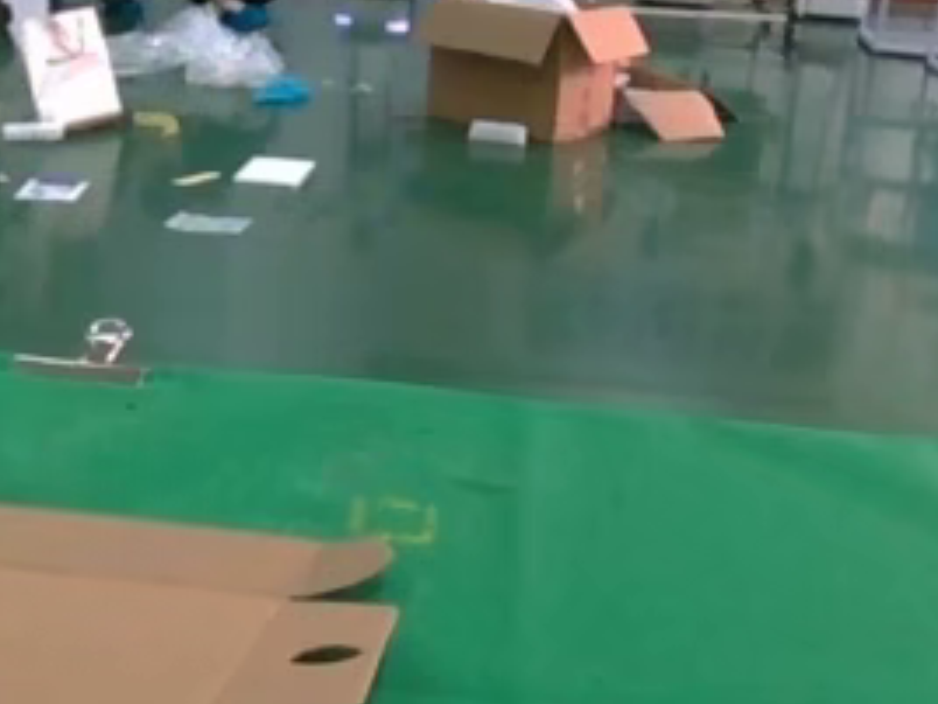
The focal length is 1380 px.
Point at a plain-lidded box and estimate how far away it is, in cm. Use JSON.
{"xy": [523, 64], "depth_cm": 403.1}
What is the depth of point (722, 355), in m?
2.811
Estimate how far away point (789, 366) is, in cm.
277.8
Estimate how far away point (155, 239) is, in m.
3.203
